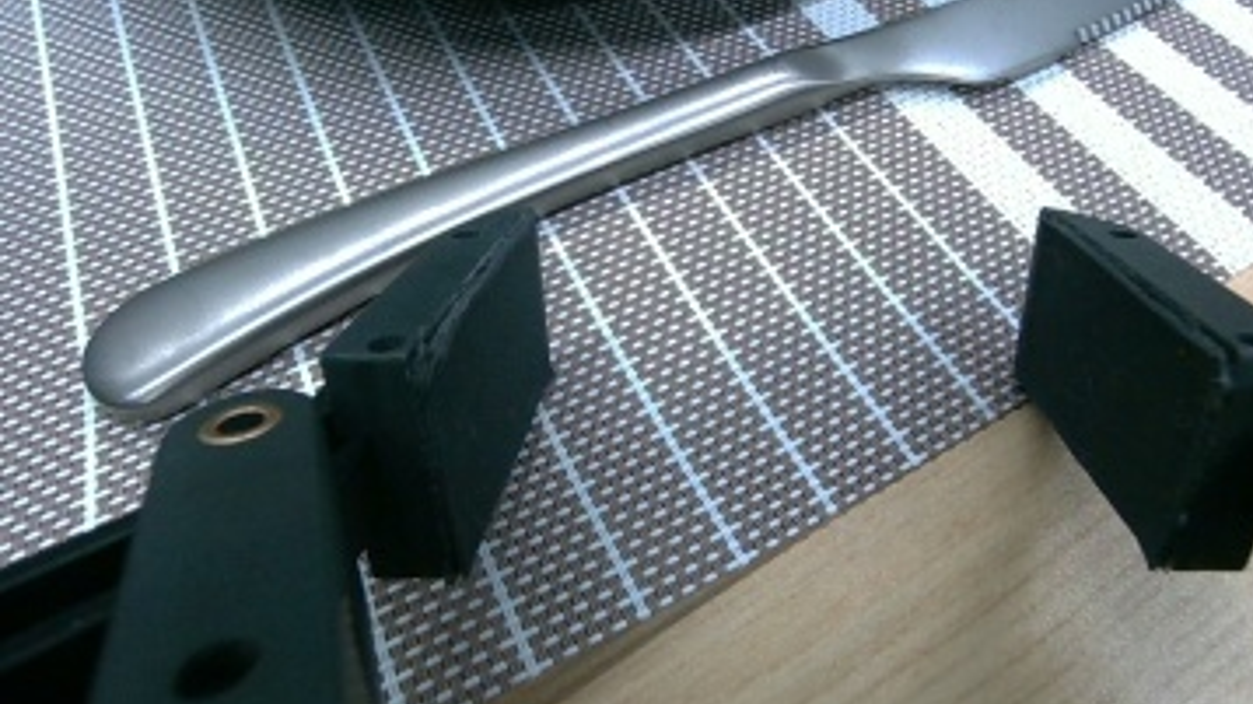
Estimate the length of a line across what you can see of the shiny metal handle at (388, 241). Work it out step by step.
Actual size ~ 11.1 cm
Edge pixels: (87, 384), (787, 53)
Size in pixels = sqrt((787 - 87)**2 + (384 - 53)**2) = 774 px
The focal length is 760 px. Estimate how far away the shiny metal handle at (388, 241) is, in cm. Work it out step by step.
Depth = focal length * actual size / size in pixels = 760 * 11.1 / 774 = 10.9 cm
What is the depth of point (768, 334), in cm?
10.8
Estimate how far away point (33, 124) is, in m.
0.127
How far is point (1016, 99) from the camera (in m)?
0.135
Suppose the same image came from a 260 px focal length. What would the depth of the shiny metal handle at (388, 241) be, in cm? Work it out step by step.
Depth = focal length * actual size / size in pixels = 260 * 11.1 / 774 = 3.7 cm
